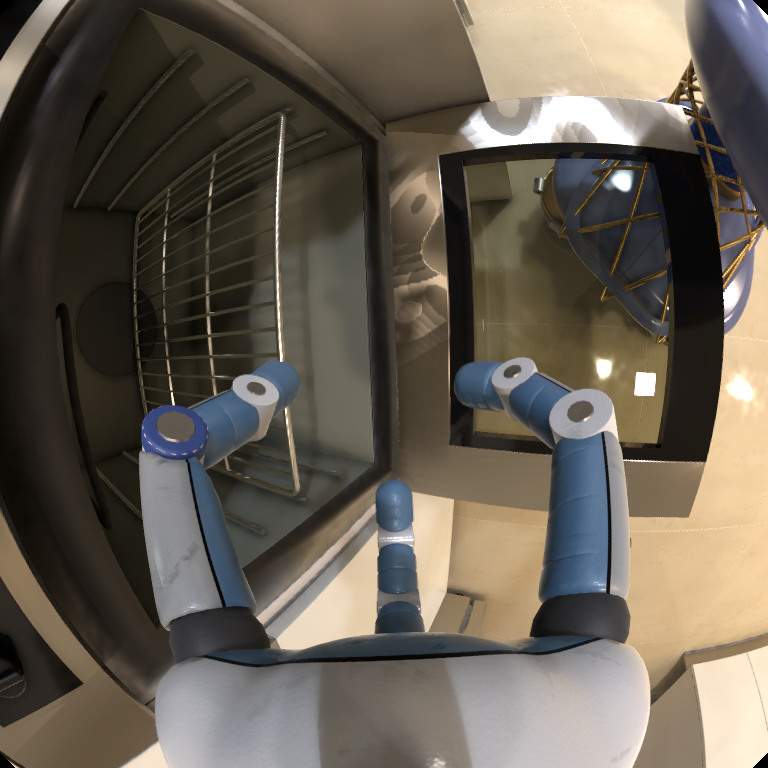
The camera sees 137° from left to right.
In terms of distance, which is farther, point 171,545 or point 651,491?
point 651,491

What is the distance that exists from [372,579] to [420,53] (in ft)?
2.247

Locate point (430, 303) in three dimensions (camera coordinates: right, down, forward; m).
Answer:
(0.063, -0.109, 0.423)

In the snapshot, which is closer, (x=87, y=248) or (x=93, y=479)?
(x=93, y=479)

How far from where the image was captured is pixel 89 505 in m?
0.115

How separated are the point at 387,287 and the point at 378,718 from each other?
46.1 cm

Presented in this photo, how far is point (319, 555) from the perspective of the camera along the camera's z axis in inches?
12.50

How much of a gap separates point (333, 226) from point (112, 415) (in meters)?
0.492

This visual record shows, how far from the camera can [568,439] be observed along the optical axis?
6.7 centimetres

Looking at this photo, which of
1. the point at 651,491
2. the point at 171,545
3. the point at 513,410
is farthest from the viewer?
the point at 651,491

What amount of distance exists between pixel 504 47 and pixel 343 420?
47.67 inches

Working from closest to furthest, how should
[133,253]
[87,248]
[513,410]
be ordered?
[513,410] < [87,248] < [133,253]

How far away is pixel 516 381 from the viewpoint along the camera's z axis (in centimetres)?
9.6

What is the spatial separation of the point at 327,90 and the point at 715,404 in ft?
2.063

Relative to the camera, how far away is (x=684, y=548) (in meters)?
0.603

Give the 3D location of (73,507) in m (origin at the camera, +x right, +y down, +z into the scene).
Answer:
(-0.167, 0.066, 0.105)

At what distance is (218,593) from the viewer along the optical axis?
0.041 m

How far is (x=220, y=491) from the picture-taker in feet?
1.148

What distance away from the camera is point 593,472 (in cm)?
5.5

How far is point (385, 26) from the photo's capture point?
18.7 cm

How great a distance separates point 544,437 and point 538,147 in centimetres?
42.8

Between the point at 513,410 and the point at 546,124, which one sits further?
the point at 546,124

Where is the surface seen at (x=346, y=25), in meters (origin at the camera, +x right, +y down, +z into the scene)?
(-0.039, -0.377, 0.182)
